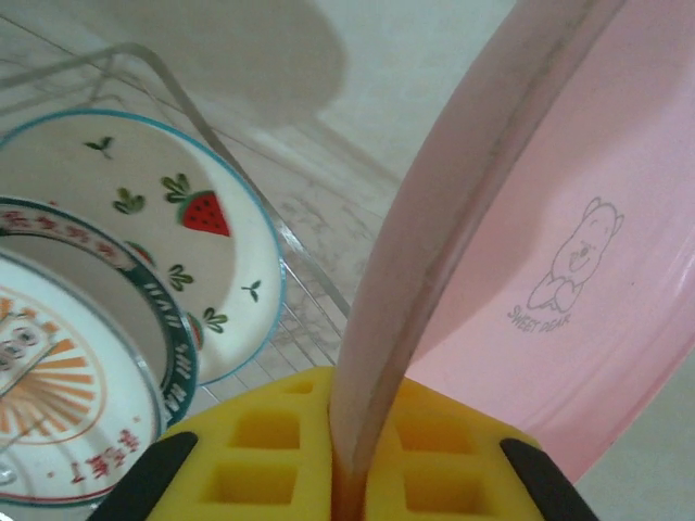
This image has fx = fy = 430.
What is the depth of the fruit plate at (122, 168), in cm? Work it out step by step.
Actual size ≈ 18.6 cm
Edge pixels: (50, 114), (272, 330)
Apparent size = √((272 - 50)² + (330 - 114)²) = 310 px
Depth = focal length · actual size / apparent size = 430 · 18.6 / 310 = 25.8 cm
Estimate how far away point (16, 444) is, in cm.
24.1
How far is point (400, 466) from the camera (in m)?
0.06
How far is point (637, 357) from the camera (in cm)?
17.6
